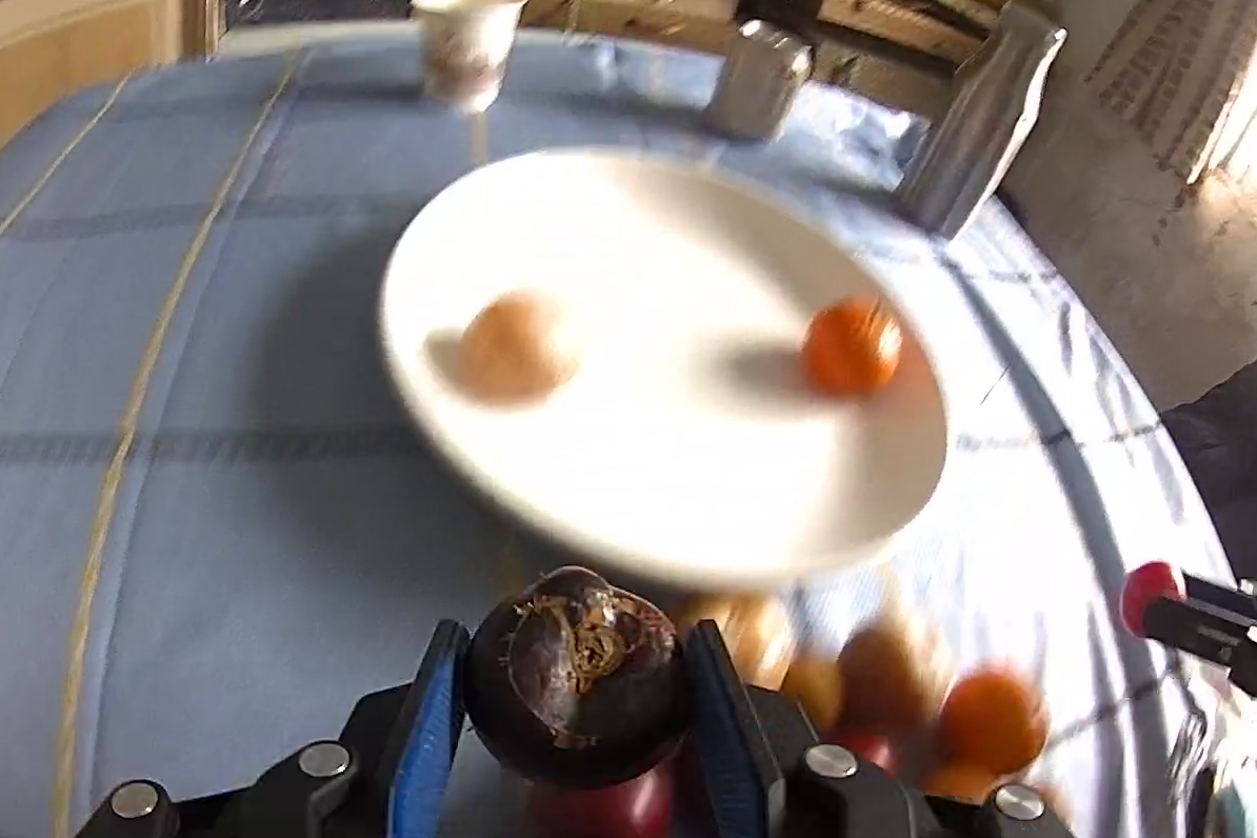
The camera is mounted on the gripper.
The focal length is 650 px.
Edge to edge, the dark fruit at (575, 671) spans 3.9 cm.
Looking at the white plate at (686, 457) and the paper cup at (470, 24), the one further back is the paper cup.
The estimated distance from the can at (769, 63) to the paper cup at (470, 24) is 21.8 cm.
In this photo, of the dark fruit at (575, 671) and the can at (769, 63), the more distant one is the can.
